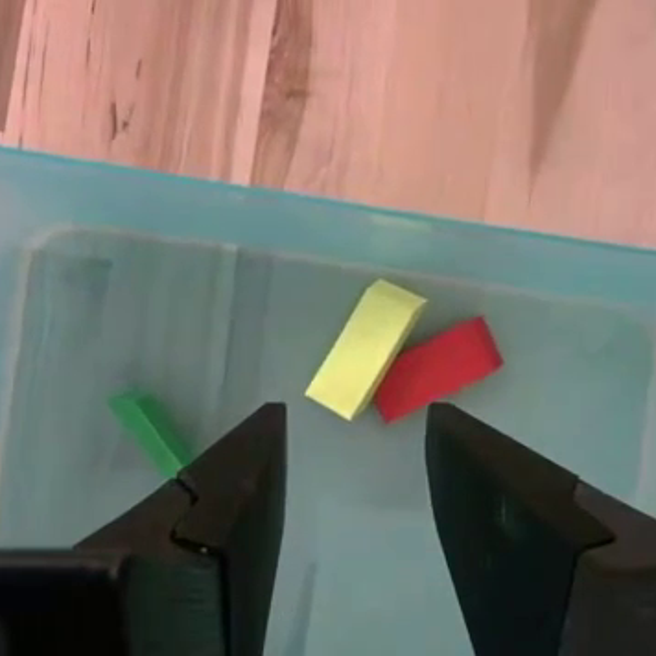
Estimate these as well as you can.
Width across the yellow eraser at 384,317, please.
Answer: To grasp the yellow eraser at 384,317, the gripper must open about 19mm.
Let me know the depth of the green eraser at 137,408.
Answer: From where the picture was taken, the green eraser at 137,408 is about 200mm away.
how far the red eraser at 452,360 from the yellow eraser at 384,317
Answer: The Euclidean distance from the red eraser at 452,360 to the yellow eraser at 384,317 measures 32mm.
